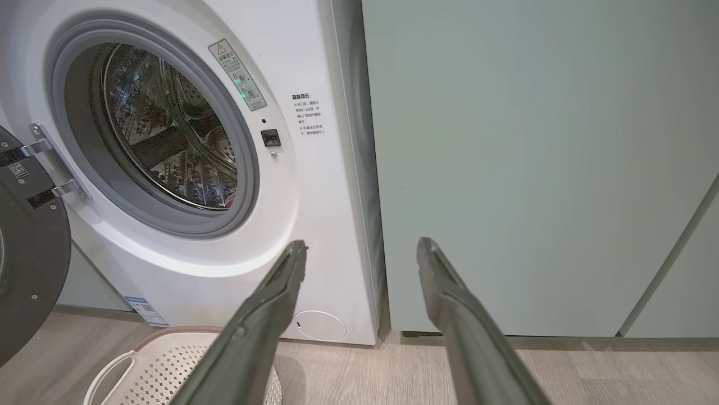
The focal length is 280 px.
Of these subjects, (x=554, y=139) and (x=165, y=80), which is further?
(x=165, y=80)

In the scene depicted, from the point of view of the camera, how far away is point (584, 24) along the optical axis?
24.4 centimetres

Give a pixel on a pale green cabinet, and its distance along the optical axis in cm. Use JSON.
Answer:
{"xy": [533, 169], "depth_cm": 32.8}

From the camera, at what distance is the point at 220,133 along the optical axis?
30.64 inches

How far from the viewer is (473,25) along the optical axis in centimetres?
25.7

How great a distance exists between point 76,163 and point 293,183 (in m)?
0.386

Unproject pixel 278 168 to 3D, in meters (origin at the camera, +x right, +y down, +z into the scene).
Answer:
(-0.113, -0.052, 0.391)

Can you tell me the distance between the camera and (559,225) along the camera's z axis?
1.207 feet

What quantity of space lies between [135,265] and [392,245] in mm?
534

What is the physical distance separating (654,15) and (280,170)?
43.6 cm

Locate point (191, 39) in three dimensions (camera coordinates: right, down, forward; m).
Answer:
(-0.192, -0.192, 0.309)

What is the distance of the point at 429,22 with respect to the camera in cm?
25.9

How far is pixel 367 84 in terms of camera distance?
314mm

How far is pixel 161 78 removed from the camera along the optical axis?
645 mm

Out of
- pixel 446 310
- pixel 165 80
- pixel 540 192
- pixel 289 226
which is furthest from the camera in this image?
pixel 165 80

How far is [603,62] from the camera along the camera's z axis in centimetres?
25.9

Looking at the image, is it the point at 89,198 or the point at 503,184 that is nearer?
the point at 503,184

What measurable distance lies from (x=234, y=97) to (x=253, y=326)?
1.129ft
